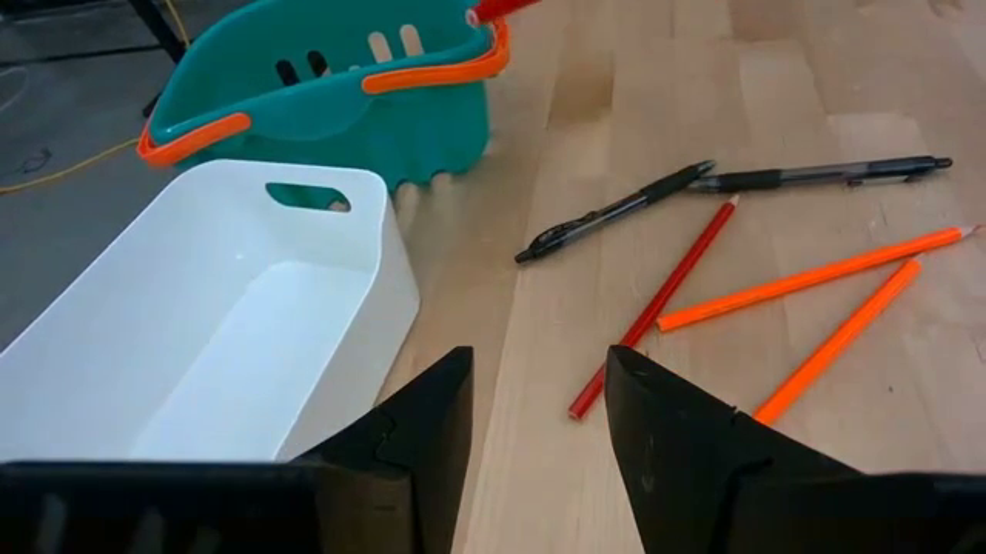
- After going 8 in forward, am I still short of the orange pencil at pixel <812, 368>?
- no
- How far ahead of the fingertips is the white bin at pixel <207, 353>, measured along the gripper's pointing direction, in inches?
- 6.5 in
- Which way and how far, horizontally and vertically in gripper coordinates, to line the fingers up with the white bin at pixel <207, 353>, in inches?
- left 7.2 in, down 3.4 in
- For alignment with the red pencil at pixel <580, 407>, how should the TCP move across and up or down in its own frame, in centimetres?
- right 2.8 cm, down 8.1 cm
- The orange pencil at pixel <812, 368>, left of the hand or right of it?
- right
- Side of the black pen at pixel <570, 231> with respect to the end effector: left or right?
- right
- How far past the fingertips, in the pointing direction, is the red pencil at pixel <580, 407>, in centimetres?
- 10.5 cm
